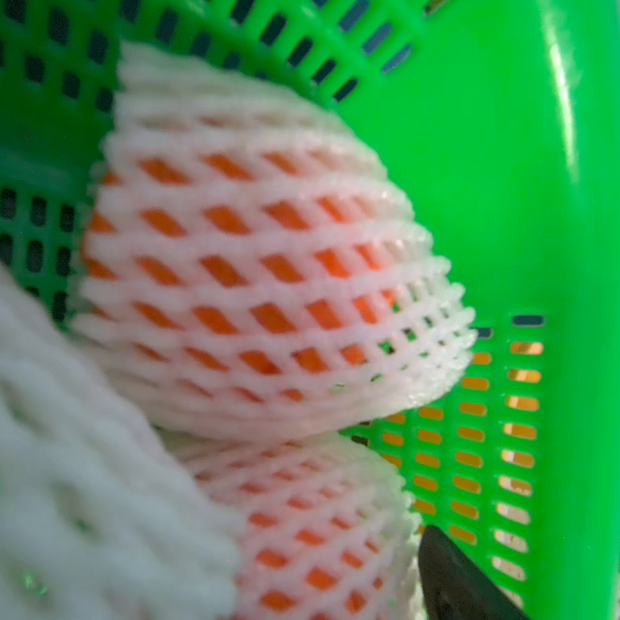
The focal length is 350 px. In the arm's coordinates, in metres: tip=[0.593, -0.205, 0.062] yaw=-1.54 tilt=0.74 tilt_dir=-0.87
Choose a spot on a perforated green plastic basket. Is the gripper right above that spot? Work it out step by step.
Perforated green plastic basket: pixel (481, 91)
Where the gripper would land: (274, 524)
Gap right in the picture ≈ 0.030 m
Gap up in the picture ≈ 0.100 m
Picture right, in the arm's axes = (cos(yaw), sin(yaw)) = (cos(-1.54), sin(-1.54)) = (0.031, -1.000)
Picture up, in the arm's axes = (-sin(yaw), cos(yaw)) = (1.000, 0.031)
Move = gap right × picture right + gap up × picture up = 0.030 × (0.031, -1.000) + 0.100 × (1.000, 0.031) = (0.101, -0.027) m
Goal = tip + move = (0.593, -0.205) + (0.101, -0.027) = (0.694, -0.232) m
Distance to move = √(0.101² + (-0.027)²) = 0.105 m
Lined up (within 0.02 m)? 0.105 ≥ 0.02, so no
